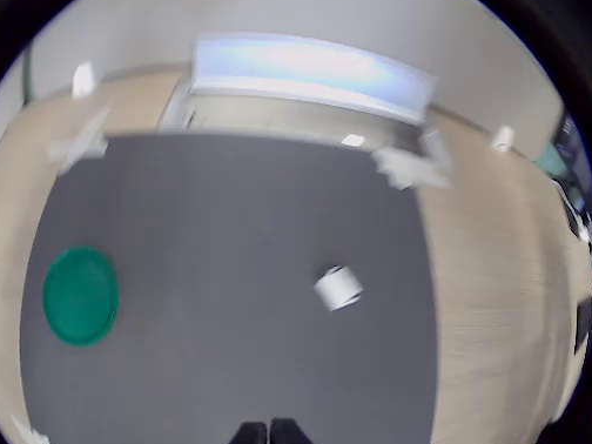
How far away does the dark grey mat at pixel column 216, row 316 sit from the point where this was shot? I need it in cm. The camera sees the dark grey mat at pixel column 216, row 316 at a depth of 22.8 cm.
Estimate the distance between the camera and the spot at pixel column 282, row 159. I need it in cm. Seen from the camera, the spot at pixel column 282, row 159 lies at a depth of 31.1 cm.
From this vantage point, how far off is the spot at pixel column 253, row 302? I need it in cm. The distance from the camera to the spot at pixel column 253, row 302 comes out to 23.8 cm.
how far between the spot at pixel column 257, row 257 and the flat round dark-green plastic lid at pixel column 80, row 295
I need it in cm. A straight line from the spot at pixel column 257, row 257 to the flat round dark-green plastic lid at pixel column 80, row 295 would be 15.5 cm long.
